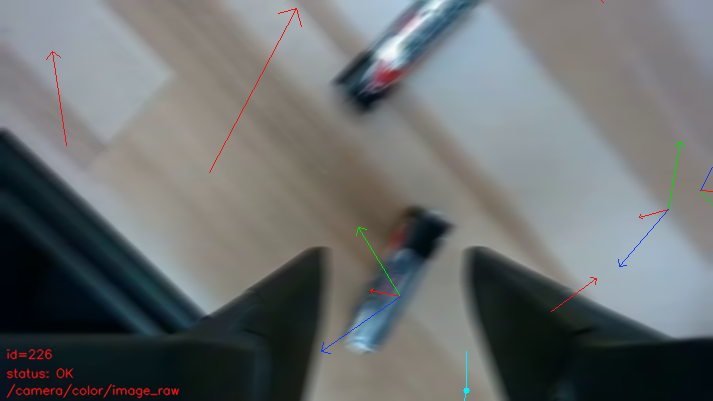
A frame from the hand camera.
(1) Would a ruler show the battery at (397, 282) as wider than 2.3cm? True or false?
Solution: False
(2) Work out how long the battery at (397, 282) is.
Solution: Roughly 5.4cm
